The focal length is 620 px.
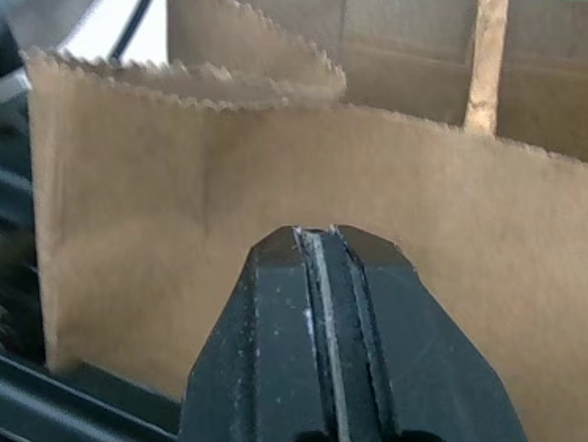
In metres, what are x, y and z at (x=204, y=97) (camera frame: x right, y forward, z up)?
(-0.014, 0.097, 0.019)

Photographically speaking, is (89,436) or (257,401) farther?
(89,436)

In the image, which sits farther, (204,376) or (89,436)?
(89,436)

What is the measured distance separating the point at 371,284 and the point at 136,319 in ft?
0.154

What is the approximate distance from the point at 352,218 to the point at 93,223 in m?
0.040

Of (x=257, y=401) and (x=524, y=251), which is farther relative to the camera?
(x=524, y=251)

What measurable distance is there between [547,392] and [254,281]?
0.155 feet

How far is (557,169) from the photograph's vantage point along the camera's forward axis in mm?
89

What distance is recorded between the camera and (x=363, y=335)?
0.219ft

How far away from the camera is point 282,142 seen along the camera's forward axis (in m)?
0.096

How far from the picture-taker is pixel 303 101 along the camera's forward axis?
0.096 m

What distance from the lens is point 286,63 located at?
0.341ft

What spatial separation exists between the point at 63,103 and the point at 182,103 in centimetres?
1.7

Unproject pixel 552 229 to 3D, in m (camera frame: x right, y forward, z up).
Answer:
(0.036, 0.089, -0.001)

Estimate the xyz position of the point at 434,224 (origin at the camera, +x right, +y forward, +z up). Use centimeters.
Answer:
(2.1, 9.4, -0.1)

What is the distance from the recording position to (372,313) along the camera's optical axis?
69 mm

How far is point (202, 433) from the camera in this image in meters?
0.059

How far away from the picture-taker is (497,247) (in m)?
0.091

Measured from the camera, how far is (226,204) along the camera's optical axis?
3.90 inches

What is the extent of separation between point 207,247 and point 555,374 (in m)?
0.054
